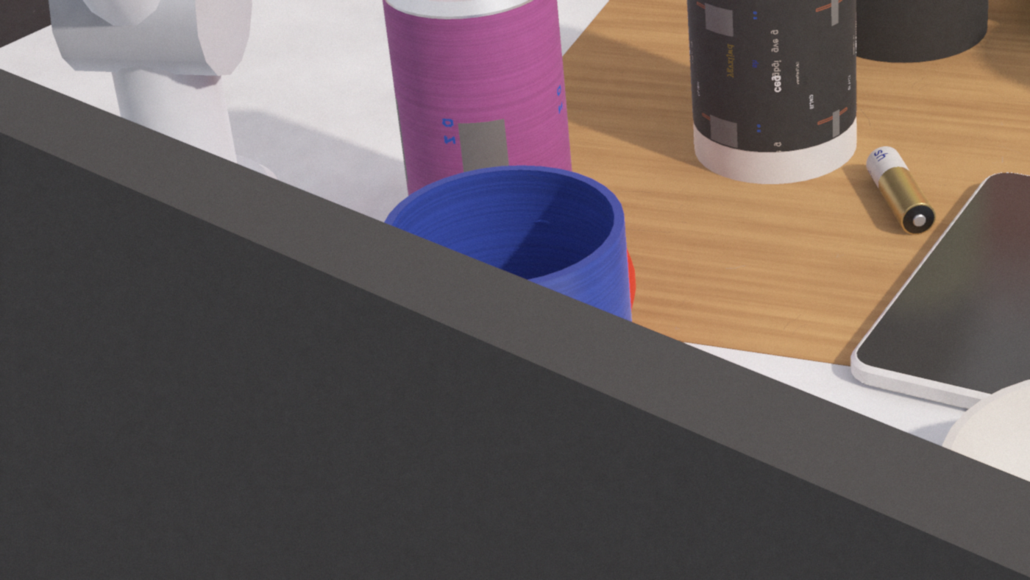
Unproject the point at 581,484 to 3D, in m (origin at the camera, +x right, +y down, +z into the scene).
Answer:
(0.012, 0.035, 0.378)

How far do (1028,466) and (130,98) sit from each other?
36.3cm

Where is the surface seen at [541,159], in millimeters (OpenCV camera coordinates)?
(10, -50, 812)

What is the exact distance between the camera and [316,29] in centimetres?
106.1

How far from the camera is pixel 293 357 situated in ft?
1.399

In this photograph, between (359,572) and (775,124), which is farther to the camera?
(775,124)

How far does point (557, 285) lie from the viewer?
620 mm

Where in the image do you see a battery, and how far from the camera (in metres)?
[900,191], 0.844 metres

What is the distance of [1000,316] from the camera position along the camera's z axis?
0.771 m

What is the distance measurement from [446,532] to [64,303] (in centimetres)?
12.1

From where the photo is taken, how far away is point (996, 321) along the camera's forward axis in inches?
30.26

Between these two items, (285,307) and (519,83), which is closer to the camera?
(285,307)

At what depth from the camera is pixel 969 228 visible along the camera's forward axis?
0.825 metres

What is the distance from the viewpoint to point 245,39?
82.5cm

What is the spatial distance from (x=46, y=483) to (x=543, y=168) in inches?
8.23

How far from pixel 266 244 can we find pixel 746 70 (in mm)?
474

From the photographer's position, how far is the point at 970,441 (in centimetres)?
67.8

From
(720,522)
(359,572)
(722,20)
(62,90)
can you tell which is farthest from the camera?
(62,90)
